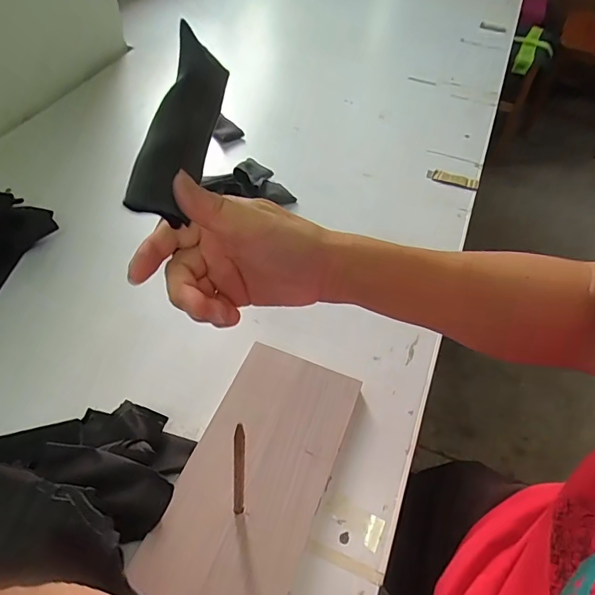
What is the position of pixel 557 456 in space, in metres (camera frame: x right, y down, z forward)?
(0.693, 0.425, 1.221)

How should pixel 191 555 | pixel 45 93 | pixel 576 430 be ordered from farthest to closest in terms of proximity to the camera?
pixel 576 430
pixel 45 93
pixel 191 555

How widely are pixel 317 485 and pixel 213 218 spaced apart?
10.22 inches

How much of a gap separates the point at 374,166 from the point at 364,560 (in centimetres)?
54.4

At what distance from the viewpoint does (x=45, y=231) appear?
0.54 metres

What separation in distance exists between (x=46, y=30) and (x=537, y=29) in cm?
146.6

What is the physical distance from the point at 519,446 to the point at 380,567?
1.04 meters

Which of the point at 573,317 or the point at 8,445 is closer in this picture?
the point at 573,317

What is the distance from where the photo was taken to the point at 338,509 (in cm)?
39.7

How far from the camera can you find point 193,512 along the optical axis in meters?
0.37

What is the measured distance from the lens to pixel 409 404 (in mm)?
466

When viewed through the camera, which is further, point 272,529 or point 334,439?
point 334,439

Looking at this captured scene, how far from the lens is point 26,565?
1.023 ft

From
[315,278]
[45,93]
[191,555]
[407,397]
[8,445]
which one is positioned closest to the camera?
[315,278]

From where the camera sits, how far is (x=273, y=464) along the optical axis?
40.1 cm

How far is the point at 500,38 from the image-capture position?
1.02 metres

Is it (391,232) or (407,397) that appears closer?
(407,397)

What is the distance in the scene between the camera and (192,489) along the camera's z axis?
38.3cm

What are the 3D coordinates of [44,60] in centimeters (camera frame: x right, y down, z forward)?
(-47.4, -44.3, 85.9)

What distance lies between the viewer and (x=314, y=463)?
406 millimetres

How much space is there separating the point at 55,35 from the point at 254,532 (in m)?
0.90

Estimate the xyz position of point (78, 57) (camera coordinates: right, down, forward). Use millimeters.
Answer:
(-407, -447, 853)

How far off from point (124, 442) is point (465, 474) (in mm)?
380
